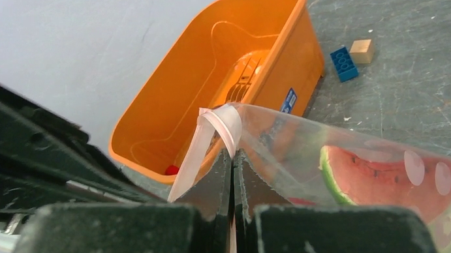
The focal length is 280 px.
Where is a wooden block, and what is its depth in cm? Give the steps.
Position in the image: (361, 51)
Edge pixels: (350, 51), (374, 51)
Size in the image = 374 - 350 = 24 px
Actual size ≈ 4.1 cm
Distance from the camera = focal length * actual size / size in the image = 280 * 4.1 / 24 = 47.8 cm
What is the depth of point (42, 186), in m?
0.143
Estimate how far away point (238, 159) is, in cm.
12.4
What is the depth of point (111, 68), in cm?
73.9
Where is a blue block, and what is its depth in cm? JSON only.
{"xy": [346, 68], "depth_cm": 48.1}
